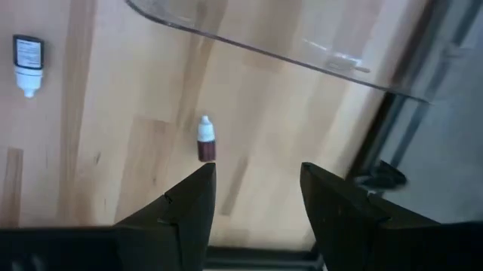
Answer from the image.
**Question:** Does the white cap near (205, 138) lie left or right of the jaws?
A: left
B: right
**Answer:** A: left

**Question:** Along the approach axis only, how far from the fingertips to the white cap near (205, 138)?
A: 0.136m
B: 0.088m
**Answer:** A: 0.136m

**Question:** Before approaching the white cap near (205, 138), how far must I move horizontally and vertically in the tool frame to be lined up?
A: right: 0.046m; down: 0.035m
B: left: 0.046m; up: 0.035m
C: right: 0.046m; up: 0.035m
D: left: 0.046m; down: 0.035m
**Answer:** D: left: 0.046m; down: 0.035m

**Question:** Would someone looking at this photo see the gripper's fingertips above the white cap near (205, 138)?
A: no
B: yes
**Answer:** A: no

